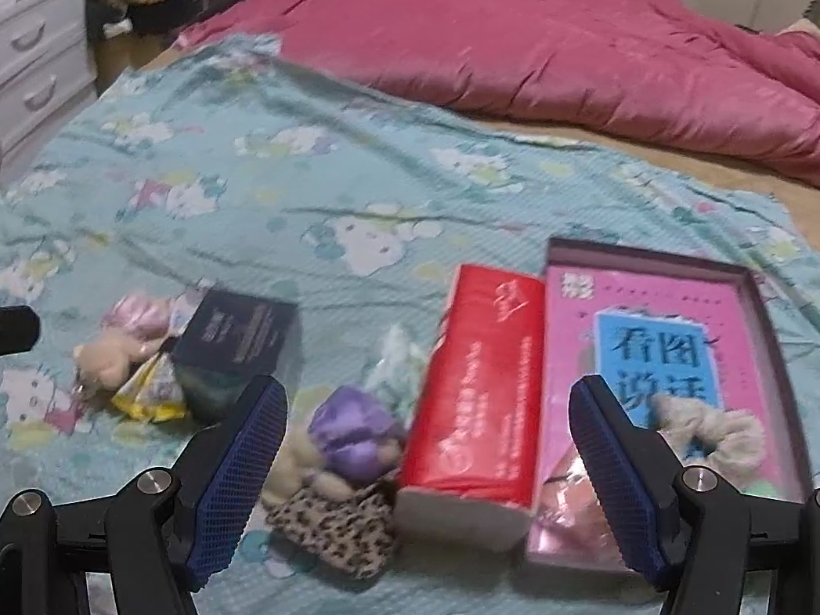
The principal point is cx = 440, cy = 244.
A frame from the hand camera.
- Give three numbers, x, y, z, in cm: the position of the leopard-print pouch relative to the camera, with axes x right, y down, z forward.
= [-5.8, 16.0, 25.0]
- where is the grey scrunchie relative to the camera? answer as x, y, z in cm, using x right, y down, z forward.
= [21.2, 12.9, 29.9]
